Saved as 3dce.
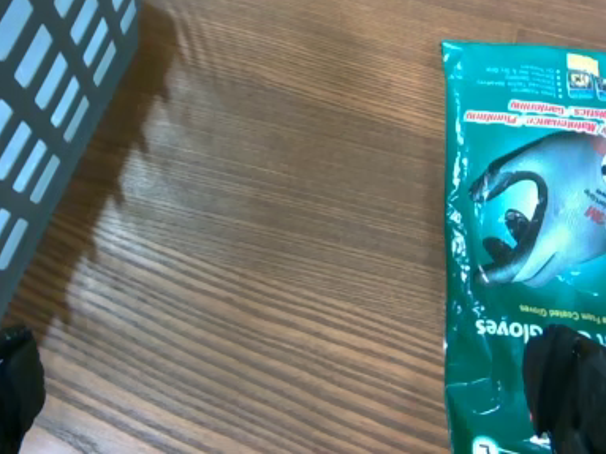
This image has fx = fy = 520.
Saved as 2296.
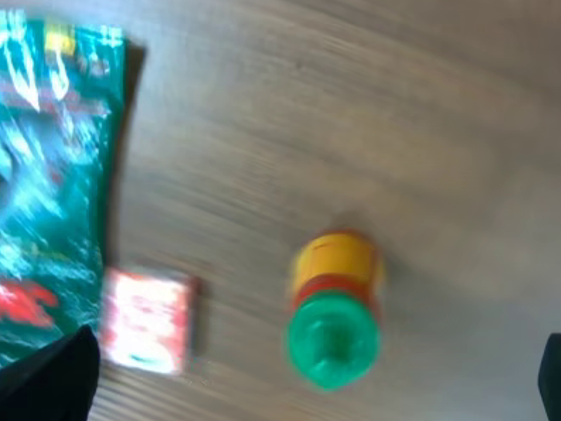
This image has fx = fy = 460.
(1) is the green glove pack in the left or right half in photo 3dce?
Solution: right
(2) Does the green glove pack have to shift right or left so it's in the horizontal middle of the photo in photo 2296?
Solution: right
